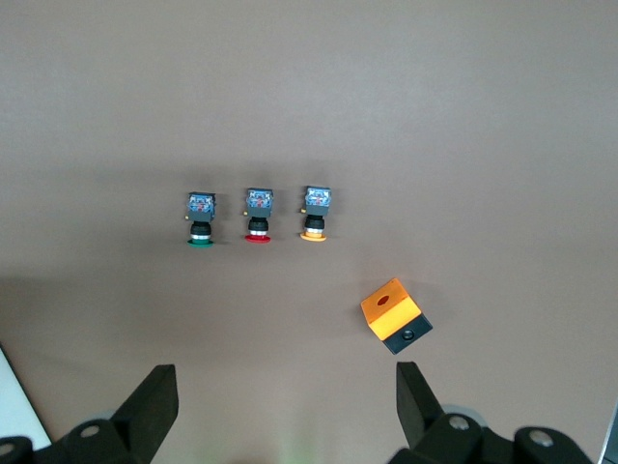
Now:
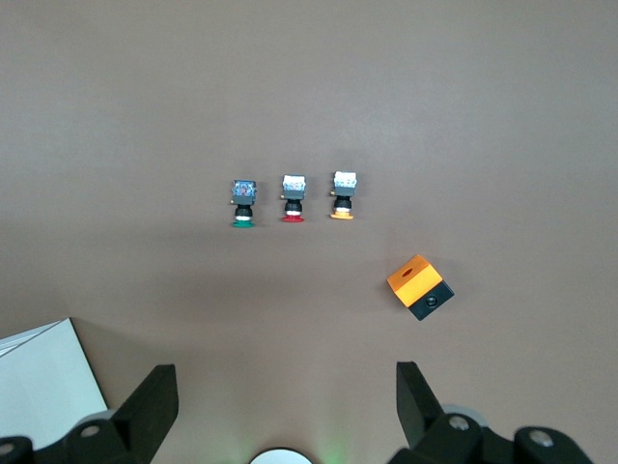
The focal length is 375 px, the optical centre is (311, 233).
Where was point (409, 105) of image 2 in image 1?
[395, 112]
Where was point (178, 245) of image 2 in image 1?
[125, 262]
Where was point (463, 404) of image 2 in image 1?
hidden
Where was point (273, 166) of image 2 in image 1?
[236, 177]
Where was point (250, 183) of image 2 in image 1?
[208, 197]
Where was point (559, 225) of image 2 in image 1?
[547, 250]
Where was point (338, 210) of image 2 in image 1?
[309, 230]
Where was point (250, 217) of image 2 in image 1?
[208, 235]
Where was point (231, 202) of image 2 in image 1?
[186, 218]
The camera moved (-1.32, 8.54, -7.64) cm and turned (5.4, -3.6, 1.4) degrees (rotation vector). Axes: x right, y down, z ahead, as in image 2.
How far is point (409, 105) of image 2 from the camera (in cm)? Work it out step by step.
Match in image 1: (395, 112)
Lens distortion: small
Without the rotation = (395, 112) rotated by (-5.4, 3.6, -1.4) degrees = (415, 146)
Disparity in y = 146 − 105 = 41 px
Pixels from centre = 146 − 233 = -87 px
Depth = (focal length × move down − pixels from centre × move ahead) / disparity = (375 × 8.54 − (-87) × (-7.64)) / 41 = (3202.5 − 664.68) / 41 = 2537.82 / 41 = 61.9 cm
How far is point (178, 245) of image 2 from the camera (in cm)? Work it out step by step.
Match in image 1: (125, 262)
Lens distortion: small
Without the rotation = (125, 262) rotated by (-5.4, 3.6, -1.4) degrees = (153, 301)
Disparity in y = 301 − 245 = 56 px
Pixels from centre = 301 − 233 = 68 px
Depth = (focal length × move down − pixels from centre × move ahead) / disparity = (375 × 8.54 − 68 × (-7.64)) / 56 = (3202.5 − (-519.52)) / 56 = 3722.02 / 56 = 66.5 cm
